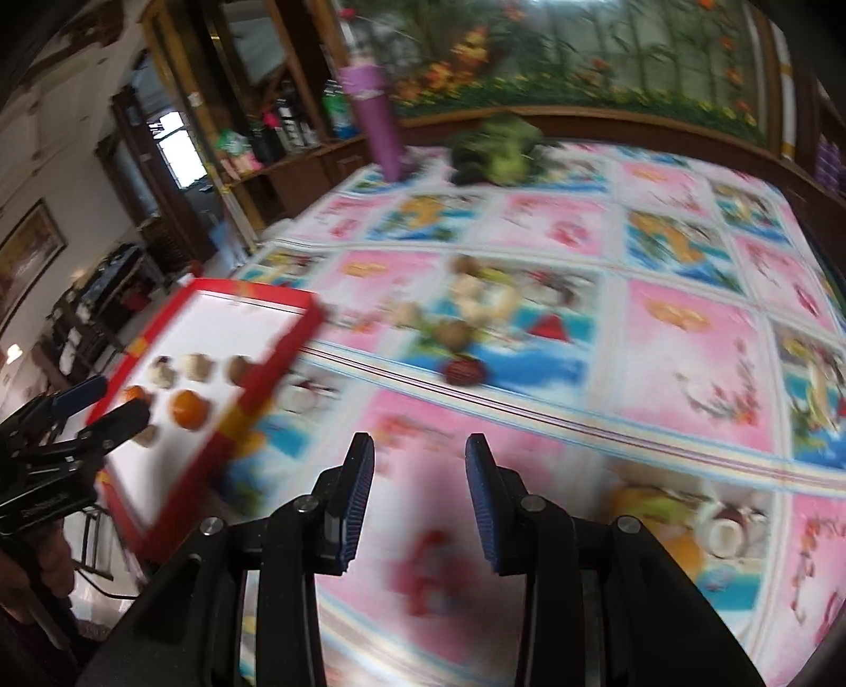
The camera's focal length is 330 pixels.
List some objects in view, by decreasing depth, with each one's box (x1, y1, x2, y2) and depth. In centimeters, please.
1. purple tumbler: [339, 63, 410, 183], 35.9 cm
2. white mushroom: [149, 357, 177, 389], 25.0 cm
3. brown round nut: [451, 254, 481, 276], 24.7 cm
4. white mushroom: [181, 353, 214, 382], 24.4 cm
5. white mushroom: [390, 301, 421, 329], 23.6 cm
6. white mushroom: [488, 285, 522, 322], 23.5 cm
7. brown round nut: [227, 355, 255, 386], 23.3 cm
8. orange fruit: [170, 390, 210, 431], 21.0 cm
9. brown round nut: [433, 319, 474, 353], 20.3 cm
10. brown round nut: [442, 357, 487, 386], 18.6 cm

